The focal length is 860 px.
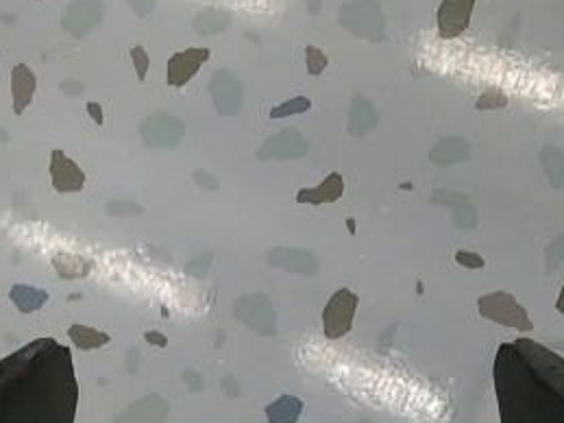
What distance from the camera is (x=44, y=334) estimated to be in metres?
0.365

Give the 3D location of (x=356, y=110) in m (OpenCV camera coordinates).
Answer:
(0.028, -0.037, 0.321)

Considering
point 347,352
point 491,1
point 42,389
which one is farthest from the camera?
point 347,352

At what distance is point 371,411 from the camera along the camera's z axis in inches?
12.84

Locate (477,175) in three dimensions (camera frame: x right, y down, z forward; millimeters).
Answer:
(71, -13, 310)

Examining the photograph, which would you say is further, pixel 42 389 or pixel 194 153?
pixel 194 153

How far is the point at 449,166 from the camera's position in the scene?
31.3 centimetres

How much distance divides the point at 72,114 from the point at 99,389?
11.5cm

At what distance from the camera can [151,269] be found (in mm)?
349

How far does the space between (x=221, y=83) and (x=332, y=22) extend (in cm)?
4.9

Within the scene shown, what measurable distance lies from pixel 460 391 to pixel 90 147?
0.579 ft

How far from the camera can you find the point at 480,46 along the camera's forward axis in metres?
0.307

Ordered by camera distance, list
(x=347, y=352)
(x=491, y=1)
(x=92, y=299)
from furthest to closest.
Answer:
1. (x=92, y=299)
2. (x=347, y=352)
3. (x=491, y=1)

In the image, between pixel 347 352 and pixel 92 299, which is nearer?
pixel 347 352

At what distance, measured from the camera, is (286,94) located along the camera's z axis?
0.329 m

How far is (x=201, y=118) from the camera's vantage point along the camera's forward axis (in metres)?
0.339

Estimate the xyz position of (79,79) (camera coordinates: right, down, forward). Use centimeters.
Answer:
(-8.3, -5.4, 35.4)

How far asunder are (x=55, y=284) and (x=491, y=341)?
180mm

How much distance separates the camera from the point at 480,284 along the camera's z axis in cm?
31.2

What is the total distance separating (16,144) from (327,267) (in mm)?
143

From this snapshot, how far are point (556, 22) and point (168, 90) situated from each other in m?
0.148

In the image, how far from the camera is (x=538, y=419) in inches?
4.82

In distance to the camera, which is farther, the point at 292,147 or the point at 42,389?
the point at 292,147
